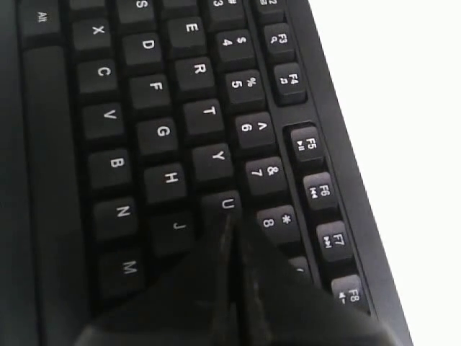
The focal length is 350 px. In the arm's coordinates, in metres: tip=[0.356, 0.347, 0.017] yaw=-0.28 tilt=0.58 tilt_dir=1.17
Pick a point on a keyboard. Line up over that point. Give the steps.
Keyboard: at (175, 113)
Going straight down, the gripper lands at: (232, 257)
Gap right in the picture ≈ -0.023 m
Gap up in the picture ≈ 0.055 m
Picture right, in the arm's axes = (cos(yaw), sin(yaw)) = (cos(-0.28), sin(-0.28)) = (0.961, -0.276)
Picture up, in the arm's axes = (-sin(yaw), cos(yaw)) = (0.276, 0.961)
Move = gap right × picture right + gap up × picture up = -0.023 × (0.961, -0.276) + 0.055 × (0.276, 0.961) = (-0.007, 0.059) m
Goal = tip + move = (0.356, 0.347) + (-0.007, 0.059) = (0.349, 0.406) m
Distance to move = √((-0.007)² + 0.059²) = 0.059 m
Lined up to begin with (within 0.02 m)? 0.059 ≥ 0.02, so no
